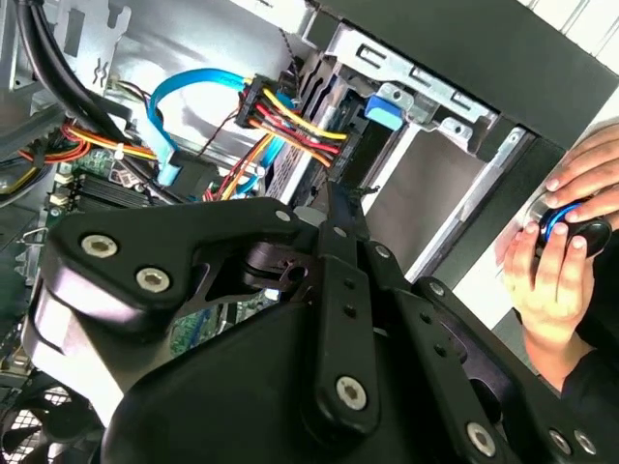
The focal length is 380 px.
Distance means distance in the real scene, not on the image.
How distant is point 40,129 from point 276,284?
0.23m

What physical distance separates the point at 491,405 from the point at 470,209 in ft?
0.38

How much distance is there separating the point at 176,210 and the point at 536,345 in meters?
0.54

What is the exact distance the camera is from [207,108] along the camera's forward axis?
1.033 feet

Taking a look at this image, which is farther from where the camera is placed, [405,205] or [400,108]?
[405,205]

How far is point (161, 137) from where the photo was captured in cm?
13.7

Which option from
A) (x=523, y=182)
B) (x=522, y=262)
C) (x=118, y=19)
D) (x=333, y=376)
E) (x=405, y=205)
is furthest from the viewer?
(x=522, y=262)

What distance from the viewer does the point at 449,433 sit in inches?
2.53

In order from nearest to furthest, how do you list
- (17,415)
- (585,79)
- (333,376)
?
1. (333,376)
2. (585,79)
3. (17,415)

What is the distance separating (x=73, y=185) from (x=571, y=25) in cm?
42.6

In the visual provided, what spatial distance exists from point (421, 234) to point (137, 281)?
0.21m

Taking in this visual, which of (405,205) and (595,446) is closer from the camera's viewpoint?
(595,446)

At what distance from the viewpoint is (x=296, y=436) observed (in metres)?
0.06

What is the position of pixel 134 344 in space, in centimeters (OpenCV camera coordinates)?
(-3.2, 2.1, 7.0)

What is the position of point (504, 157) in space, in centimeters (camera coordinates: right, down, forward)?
(9.3, -3.4, 18.0)

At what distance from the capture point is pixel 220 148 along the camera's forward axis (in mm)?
334

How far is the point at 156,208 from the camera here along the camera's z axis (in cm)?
8.8

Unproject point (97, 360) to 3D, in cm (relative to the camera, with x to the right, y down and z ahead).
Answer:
(-3.6, 2.2, 6.5)

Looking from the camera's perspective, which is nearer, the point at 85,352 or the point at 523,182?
the point at 85,352

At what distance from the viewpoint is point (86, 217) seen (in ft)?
0.25

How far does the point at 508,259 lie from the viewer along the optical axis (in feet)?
1.39

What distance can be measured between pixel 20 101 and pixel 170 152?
0.500 feet

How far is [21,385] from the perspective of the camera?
34.0cm
